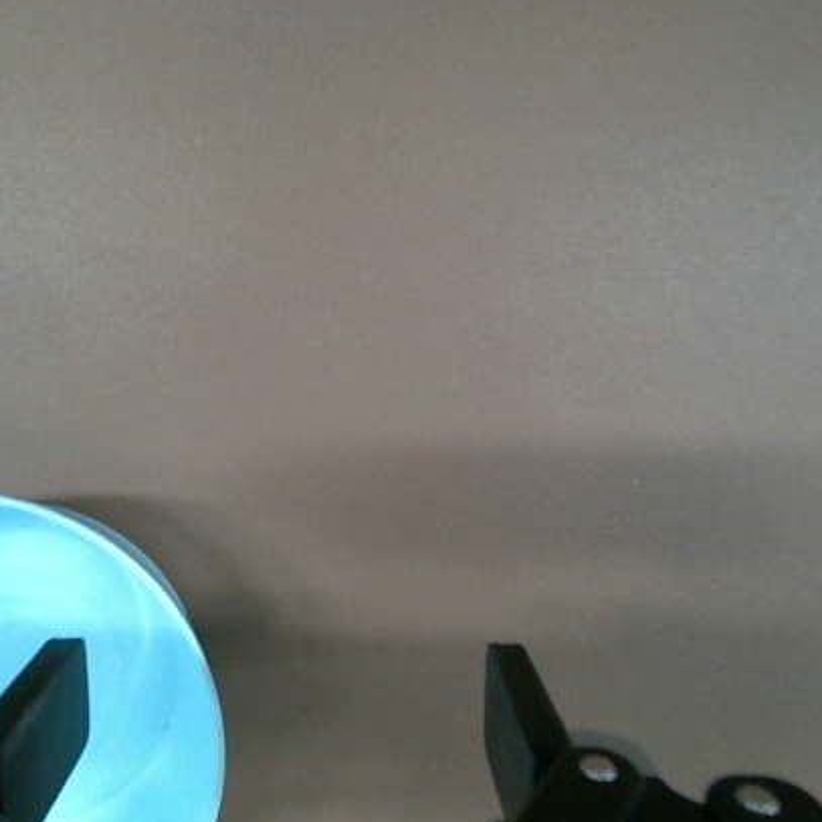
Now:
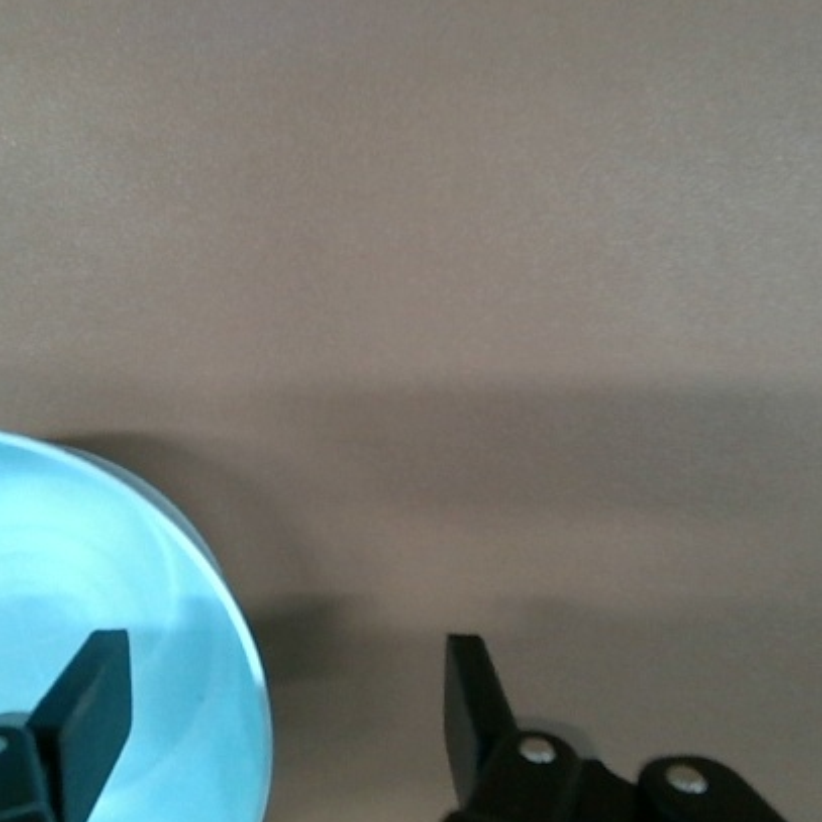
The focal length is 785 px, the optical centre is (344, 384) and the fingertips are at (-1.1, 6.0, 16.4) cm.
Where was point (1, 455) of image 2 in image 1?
out of view
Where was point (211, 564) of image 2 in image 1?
[177, 607]
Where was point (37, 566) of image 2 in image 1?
[29, 609]
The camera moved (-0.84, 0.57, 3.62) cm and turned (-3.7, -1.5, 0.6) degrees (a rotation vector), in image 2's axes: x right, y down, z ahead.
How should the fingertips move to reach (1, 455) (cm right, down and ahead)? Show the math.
Same point in image 1: out of view, so can't triangulate
Estimated depth: about 17.0 cm
Right of the camera = (x - centre x) * depth / focal length = (1 - 344) * 17.0 / 785 = -7.4 cm
Down from the camera = (y - centre y) * depth / focal length = (455 - 384) * 17.0 / 785 = 1.5 cm
Offset = (right, down, depth) - fingertips = (-7.4, 1.5, 17.0) - (-1.1, 6.0, 16.4) = (-6.3, -4.5, 0.6) cm
Would the fingertips close on that exact spot? no
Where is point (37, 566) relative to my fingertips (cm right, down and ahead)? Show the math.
Same point in image 1: (29, 609)
Lens distortion: small, but the point shifts too little to triangulate reliably
Estimated depth: about 17.5 cm
Right of the camera = (x - centre x) * depth / focal length = (37 - 344) * 17.5 / 785 = -6.8 cm
Down from the camera = (y - centre y) * depth / focal length = (566 - 384) * 17.5 / 785 = 4.1 cm
Offset = (right, down, depth) - fingertips = (-6.8, 4.1, 17.5) - (-1.1, 6.0, 16.4) = (-5.7, -1.9, 1.1) cm
Would the fingertips close on that exact spot? no
